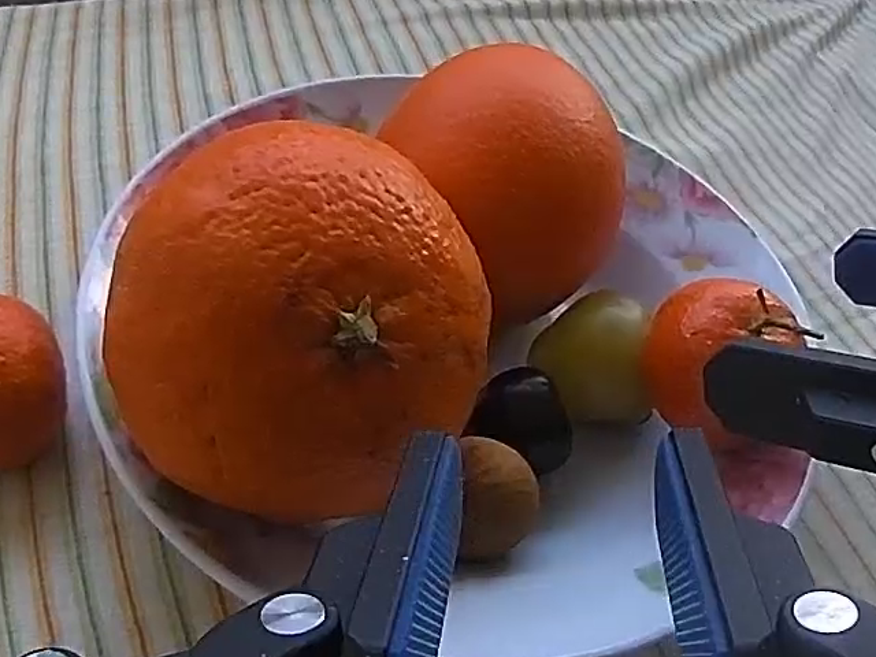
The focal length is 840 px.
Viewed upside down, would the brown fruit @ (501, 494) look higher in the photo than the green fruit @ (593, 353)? yes
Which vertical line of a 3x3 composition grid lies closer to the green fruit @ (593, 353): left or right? right
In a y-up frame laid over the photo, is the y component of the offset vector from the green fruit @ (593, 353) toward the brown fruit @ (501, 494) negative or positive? negative
